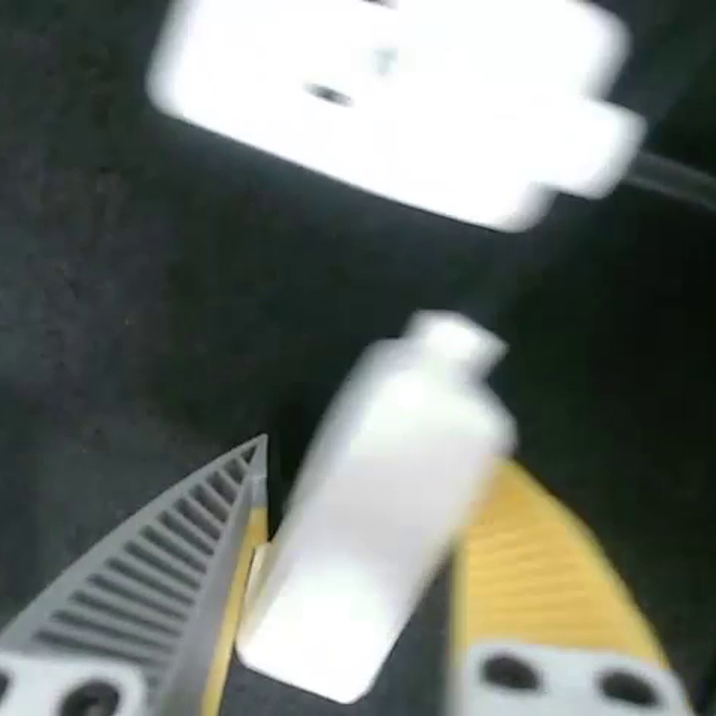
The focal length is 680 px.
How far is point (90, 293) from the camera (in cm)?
11.6
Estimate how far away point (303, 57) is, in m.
0.098
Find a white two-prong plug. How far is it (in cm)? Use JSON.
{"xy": [372, 554], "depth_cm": 9.9}
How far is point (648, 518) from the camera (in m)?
0.122
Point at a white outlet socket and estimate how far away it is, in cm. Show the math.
Pixel: (402, 97)
Opposite edges: (170, 115), (637, 115)
Size in pixels = 637 - 170 = 467 px
True size: about 7.0 cm
Depth = focal length * true size / size in pixels = 680 * 7.0 / 467 = 10.2 cm
